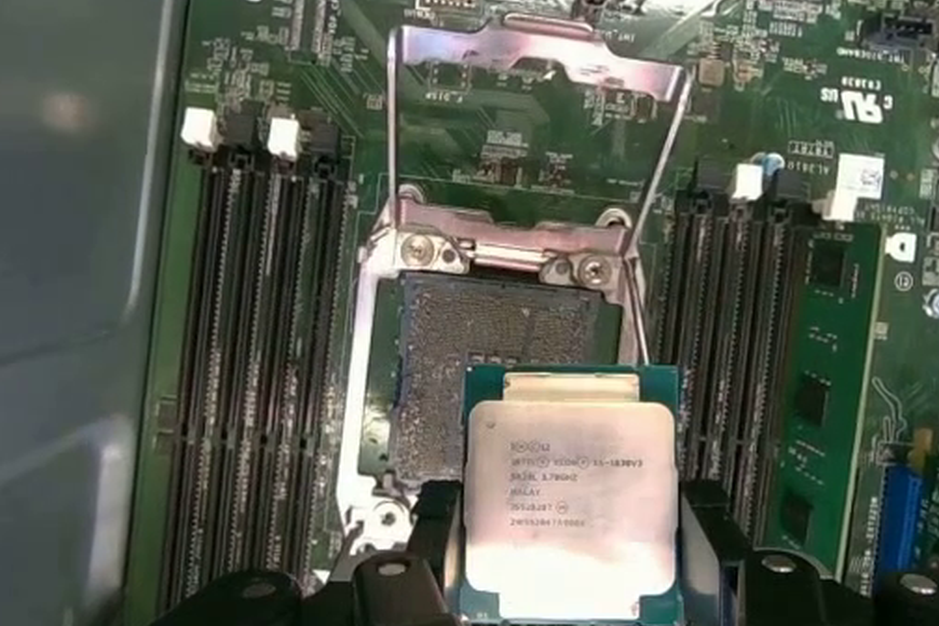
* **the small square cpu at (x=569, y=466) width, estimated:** 1.7 inches.
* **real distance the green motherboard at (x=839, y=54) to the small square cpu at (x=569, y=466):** 5.3 inches.
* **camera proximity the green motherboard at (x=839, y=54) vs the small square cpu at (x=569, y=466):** The small square cpu.
